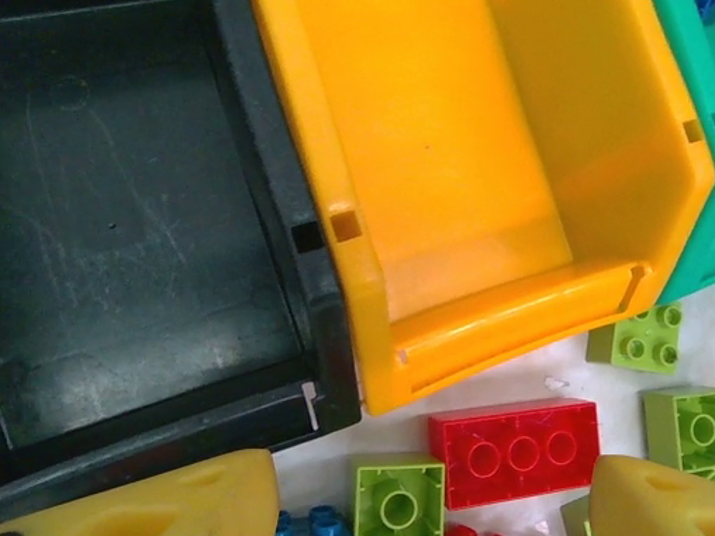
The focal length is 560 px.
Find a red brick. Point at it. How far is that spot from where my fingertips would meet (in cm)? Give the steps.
Where the fingertips would meet: at (434, 481), depth ≈ 9.4 cm
Red brick: at (513, 450), depth ≈ 21.0 cm
Forward = object depth - fingertip depth = 21.0 - 9.4 = 11.6 cm
Right of the fingertips ≈ 3.1 cm
Down from the fingertips ≈ 3.1 cm
Total distance = sqrt(forward^2 + right^2 + down^2) = sqrt(11.6^2 + 3.1^2 + 3.1^2) = 12.4 cm
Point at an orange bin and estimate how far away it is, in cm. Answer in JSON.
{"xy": [453, 148], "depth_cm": 23.1}
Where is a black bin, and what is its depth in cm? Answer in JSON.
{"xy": [131, 218], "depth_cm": 19.5}
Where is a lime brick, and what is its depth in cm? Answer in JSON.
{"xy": [399, 529], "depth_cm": 19.7}
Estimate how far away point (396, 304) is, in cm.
21.6
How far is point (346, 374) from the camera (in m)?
0.160
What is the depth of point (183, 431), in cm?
15.5
